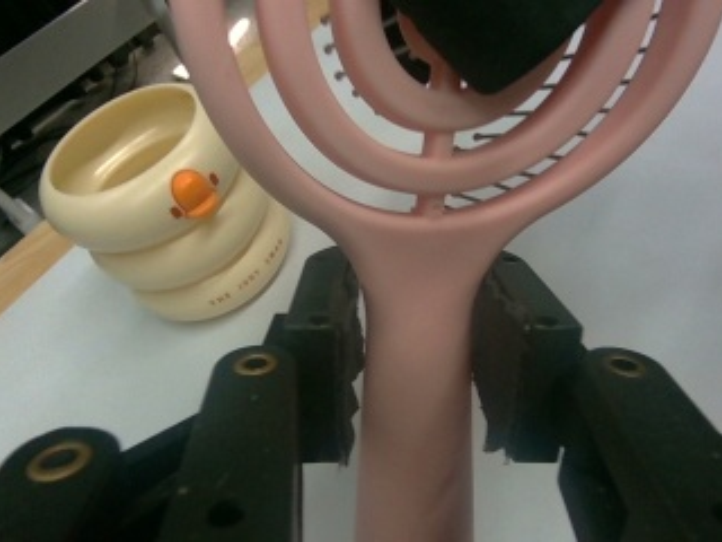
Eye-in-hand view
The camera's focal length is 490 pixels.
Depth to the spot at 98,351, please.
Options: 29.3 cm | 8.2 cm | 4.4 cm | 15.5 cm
29.3 cm
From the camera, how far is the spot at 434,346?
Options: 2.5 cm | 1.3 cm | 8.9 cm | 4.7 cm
8.9 cm
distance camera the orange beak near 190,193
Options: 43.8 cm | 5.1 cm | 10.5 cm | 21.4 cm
21.4 cm
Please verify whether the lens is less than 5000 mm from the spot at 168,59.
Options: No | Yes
Yes
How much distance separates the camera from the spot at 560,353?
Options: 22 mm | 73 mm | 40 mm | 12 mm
73 mm
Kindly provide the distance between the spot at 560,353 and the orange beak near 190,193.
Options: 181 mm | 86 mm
181 mm
